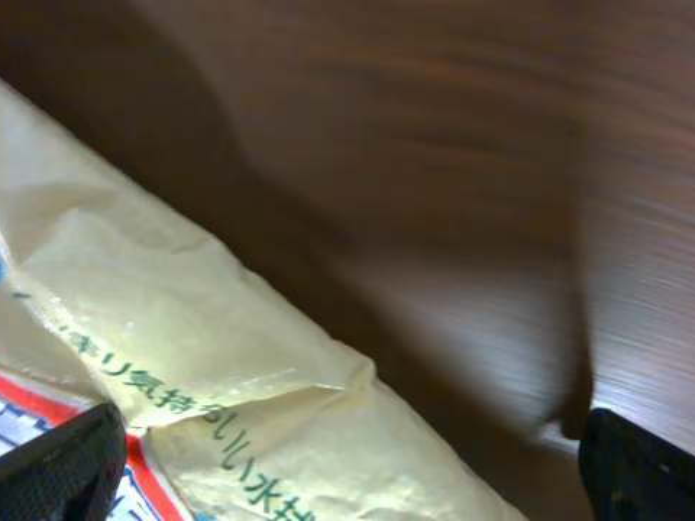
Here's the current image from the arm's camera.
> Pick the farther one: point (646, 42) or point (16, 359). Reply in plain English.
In this photo, of point (646, 42) and point (16, 359), the more distant one is point (16, 359).
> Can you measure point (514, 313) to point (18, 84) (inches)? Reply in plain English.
Taking depth into account, point (514, 313) and point (18, 84) are 4.1 in apart.
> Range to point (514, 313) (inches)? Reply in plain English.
Looking through the camera, point (514, 313) is about 3.6 in away.
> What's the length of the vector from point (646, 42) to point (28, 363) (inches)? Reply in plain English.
The 3D distance between point (646, 42) and point (28, 363) comes to 5.1 in.
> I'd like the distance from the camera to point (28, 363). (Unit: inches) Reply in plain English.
In this image, the depth of point (28, 363) is roughly 3.9 in.
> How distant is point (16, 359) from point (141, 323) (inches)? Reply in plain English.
Measured in 3D, the distance from point (141, 323) to point (16, 359) is 1.3 in.
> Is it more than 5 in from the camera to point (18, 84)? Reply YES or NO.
NO
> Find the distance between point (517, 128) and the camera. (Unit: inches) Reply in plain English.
The estimated depth of point (517, 128) from the camera is 3.2 in.
